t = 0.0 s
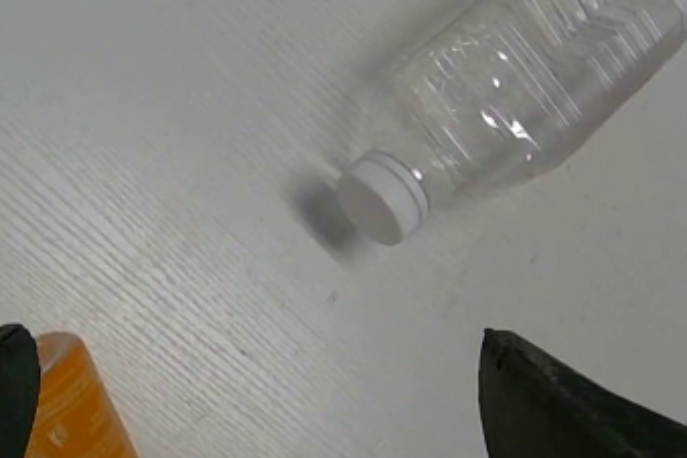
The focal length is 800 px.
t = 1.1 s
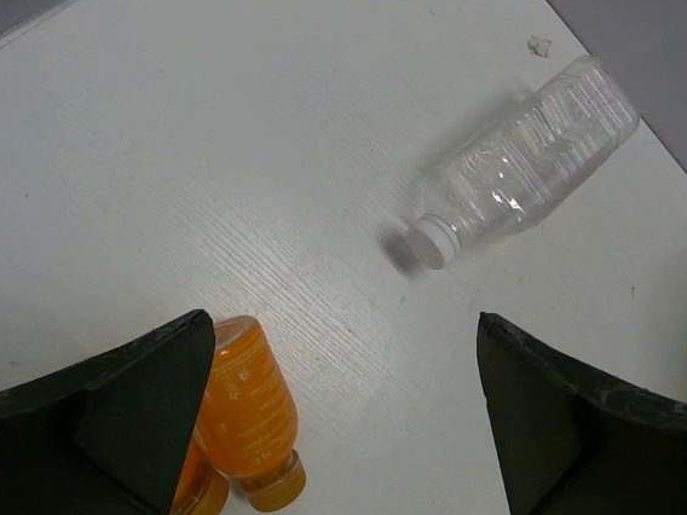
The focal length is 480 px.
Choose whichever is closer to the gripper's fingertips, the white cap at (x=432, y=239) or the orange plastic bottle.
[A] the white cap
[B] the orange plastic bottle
B
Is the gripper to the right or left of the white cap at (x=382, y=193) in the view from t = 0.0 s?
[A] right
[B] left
B
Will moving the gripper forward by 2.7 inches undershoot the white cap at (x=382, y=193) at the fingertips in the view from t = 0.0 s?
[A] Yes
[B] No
A
